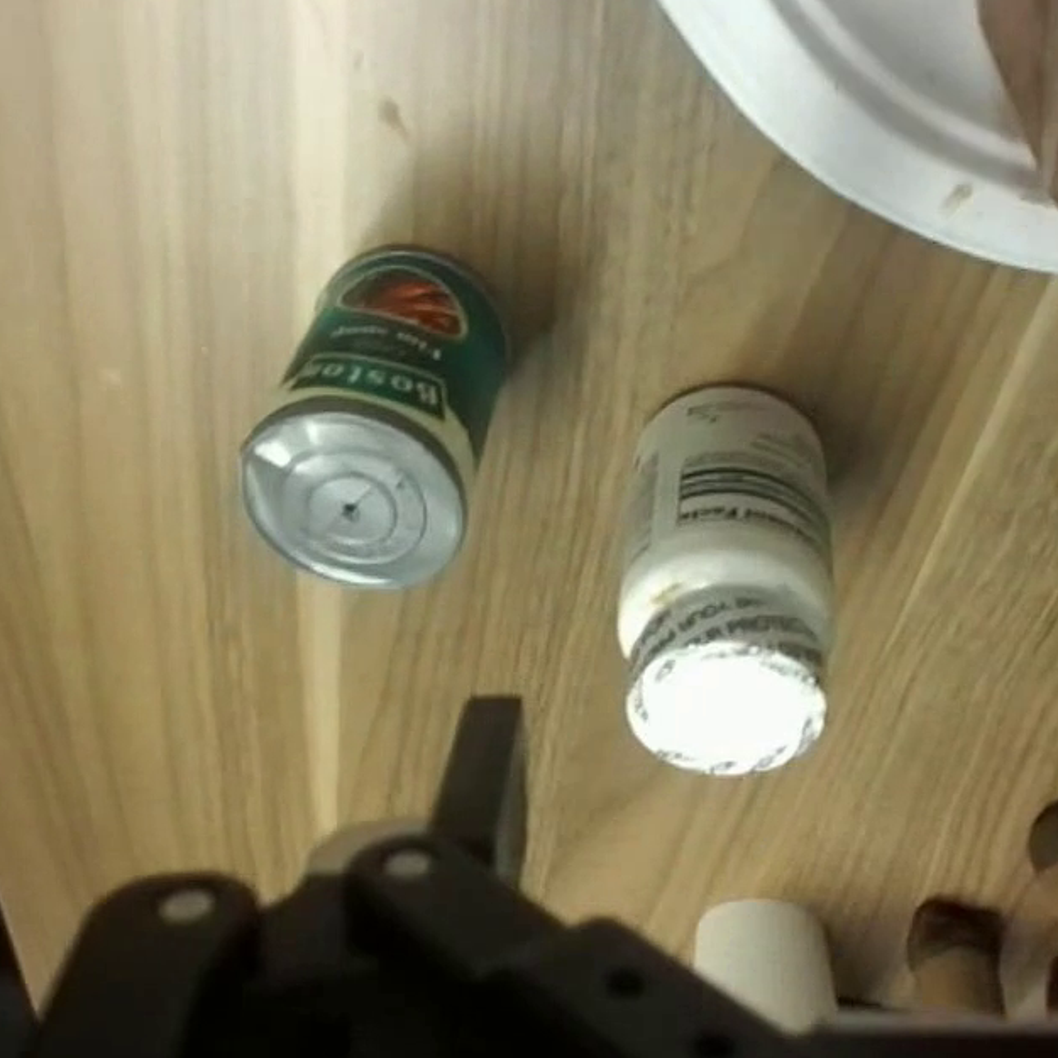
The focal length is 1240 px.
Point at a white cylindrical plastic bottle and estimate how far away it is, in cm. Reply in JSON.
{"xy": [723, 625], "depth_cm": 23.6}
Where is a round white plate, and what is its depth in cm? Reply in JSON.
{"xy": [835, 36], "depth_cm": 22.4}
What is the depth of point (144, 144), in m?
0.263
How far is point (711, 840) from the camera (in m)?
0.414
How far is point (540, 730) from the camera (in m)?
0.383
